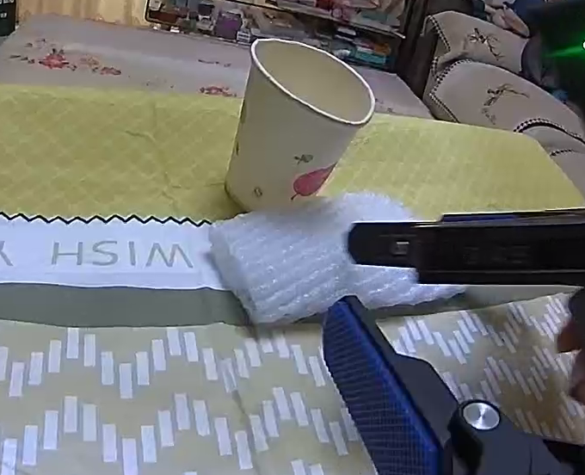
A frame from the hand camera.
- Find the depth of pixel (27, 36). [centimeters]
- 182.5 centimeters.
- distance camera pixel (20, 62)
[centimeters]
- 158.2 centimeters.
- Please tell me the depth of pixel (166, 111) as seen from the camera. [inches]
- 13.0 inches.
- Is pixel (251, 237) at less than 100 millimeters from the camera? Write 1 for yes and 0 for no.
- 0
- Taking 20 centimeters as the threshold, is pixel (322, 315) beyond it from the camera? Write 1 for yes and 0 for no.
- 1
